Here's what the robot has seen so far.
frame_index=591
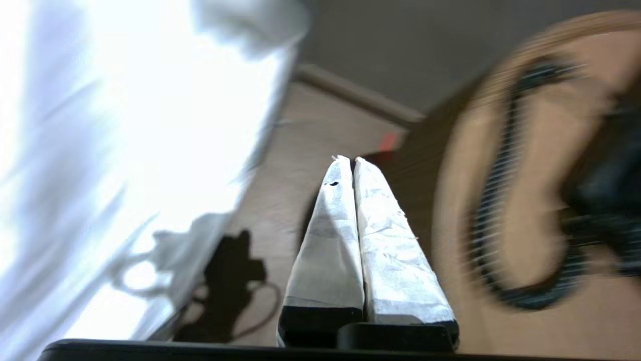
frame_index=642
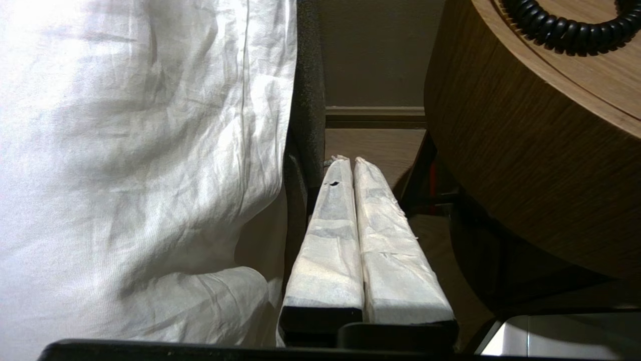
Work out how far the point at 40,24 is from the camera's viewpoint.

about 144 mm

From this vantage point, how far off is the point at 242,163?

about 216 mm

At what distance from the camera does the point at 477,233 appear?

about 781 mm

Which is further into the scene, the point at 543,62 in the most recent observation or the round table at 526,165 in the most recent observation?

the round table at 526,165 in the most recent observation

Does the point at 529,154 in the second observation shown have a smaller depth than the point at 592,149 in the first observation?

no

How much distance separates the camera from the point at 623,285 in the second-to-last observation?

about 262 mm

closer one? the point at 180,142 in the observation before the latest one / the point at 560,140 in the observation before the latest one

the point at 180,142 in the observation before the latest one

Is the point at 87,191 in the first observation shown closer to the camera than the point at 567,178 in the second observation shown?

yes

